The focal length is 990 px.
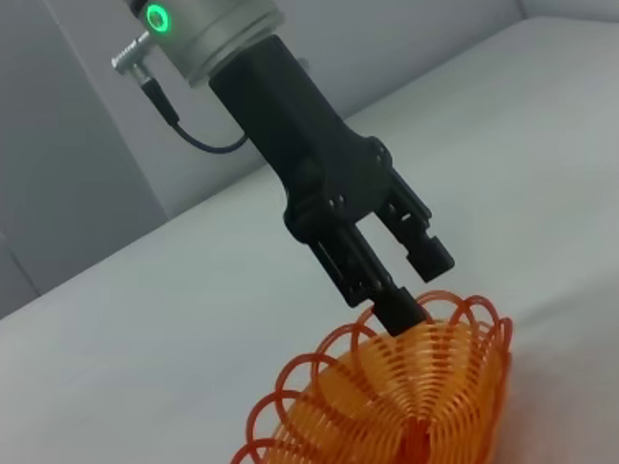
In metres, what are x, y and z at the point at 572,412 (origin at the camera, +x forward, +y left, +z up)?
(0.438, -0.113, -0.078)

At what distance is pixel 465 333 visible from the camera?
0.46 m

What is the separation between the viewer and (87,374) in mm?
689

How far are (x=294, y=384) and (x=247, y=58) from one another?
217 millimetres

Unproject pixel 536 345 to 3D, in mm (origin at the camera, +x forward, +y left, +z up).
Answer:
(492, -110, -55)

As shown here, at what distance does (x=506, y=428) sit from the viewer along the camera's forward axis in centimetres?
44.9

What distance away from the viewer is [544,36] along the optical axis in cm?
86.7

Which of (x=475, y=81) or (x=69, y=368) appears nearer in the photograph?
(x=69, y=368)

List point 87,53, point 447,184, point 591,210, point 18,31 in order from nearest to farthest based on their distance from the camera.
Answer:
point 591,210 → point 447,184 → point 87,53 → point 18,31

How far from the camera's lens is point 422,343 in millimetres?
466

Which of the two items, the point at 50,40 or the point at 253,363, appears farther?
the point at 50,40

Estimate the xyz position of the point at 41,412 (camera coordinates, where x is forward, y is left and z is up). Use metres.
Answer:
(0.670, 0.180, -0.122)

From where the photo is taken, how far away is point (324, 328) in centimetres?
59.6

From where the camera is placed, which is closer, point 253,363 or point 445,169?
point 253,363

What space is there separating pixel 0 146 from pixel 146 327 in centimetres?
58.8

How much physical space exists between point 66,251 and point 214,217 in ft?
1.64

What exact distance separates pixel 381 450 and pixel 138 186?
887 mm

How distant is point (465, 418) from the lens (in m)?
0.42

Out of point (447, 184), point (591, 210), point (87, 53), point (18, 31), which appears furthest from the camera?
point (18, 31)

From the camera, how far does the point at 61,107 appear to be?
3.984 feet

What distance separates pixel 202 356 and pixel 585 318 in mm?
250

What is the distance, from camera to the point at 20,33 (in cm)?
117.0

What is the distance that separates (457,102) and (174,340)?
318 mm
